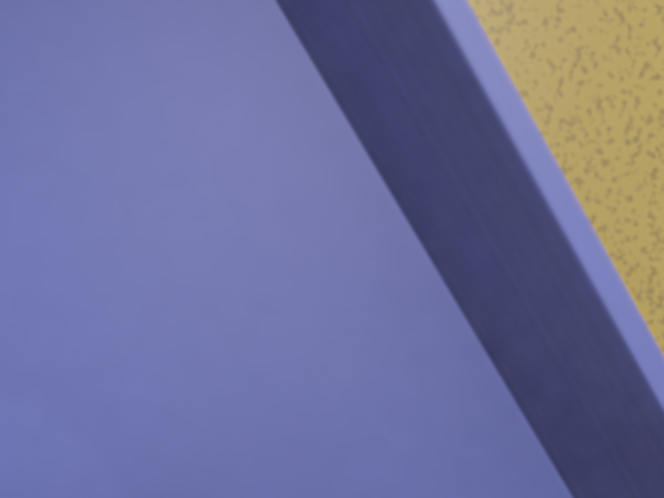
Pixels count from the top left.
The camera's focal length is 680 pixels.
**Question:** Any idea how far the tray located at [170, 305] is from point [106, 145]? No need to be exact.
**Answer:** 3 cm

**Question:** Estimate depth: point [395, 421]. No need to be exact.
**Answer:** 13 cm

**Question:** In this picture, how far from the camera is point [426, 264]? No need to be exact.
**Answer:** 13 cm

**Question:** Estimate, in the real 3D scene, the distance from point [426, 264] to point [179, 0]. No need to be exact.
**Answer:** 6 cm

